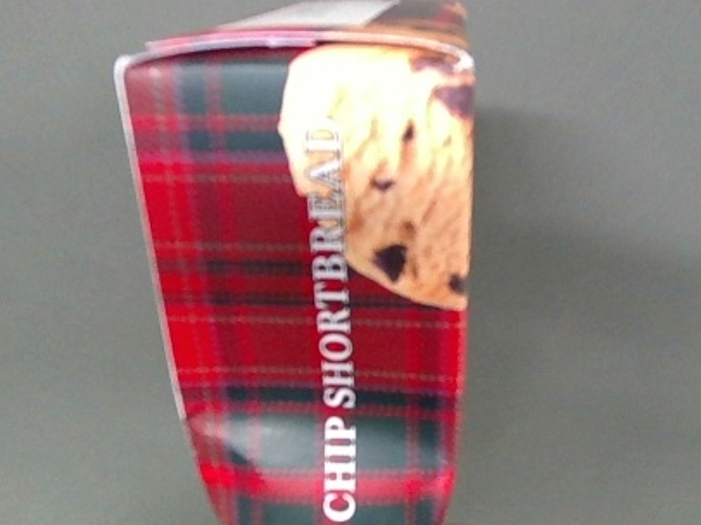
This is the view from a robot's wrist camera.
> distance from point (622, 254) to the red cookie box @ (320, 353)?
17.3 cm
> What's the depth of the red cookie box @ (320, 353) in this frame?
7.8 cm
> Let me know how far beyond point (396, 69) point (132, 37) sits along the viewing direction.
15.5 cm
